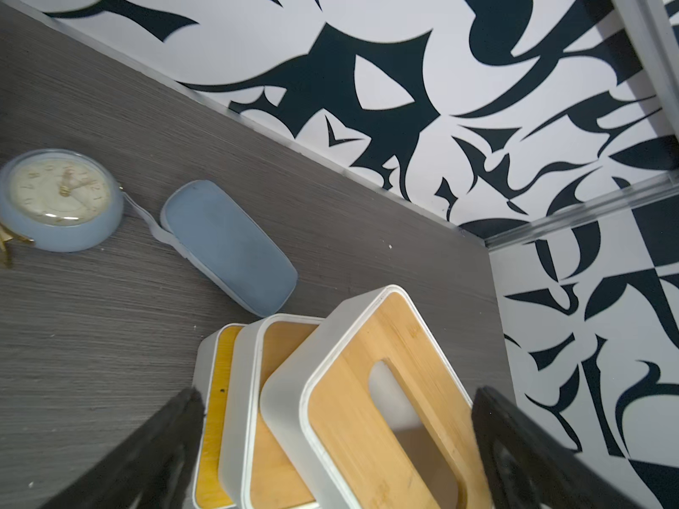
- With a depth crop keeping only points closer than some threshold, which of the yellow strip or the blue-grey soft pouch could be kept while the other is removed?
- the yellow strip
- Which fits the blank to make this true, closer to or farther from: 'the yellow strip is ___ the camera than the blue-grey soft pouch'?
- closer to
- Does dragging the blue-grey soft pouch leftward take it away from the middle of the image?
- yes
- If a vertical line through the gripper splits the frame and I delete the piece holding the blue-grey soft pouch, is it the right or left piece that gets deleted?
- left
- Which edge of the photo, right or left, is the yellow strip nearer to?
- left
